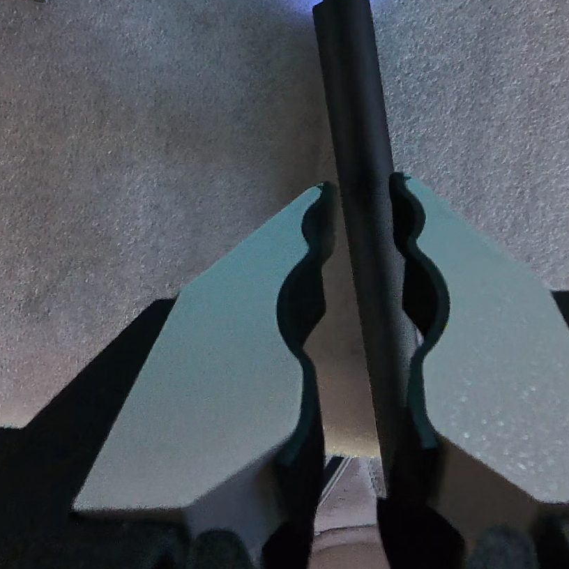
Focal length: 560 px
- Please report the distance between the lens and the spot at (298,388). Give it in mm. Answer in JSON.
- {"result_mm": 81}
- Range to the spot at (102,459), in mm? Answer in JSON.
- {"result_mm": 76}
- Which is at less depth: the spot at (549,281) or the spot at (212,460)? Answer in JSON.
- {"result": "spot at (212,460)"}
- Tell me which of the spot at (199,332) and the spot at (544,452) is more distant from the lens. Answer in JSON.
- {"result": "spot at (199,332)"}
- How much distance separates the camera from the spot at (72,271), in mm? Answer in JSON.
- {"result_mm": 181}
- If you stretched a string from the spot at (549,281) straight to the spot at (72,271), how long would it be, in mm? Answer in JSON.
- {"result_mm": 149}
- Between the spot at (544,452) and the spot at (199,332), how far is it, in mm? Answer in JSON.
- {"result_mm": 53}
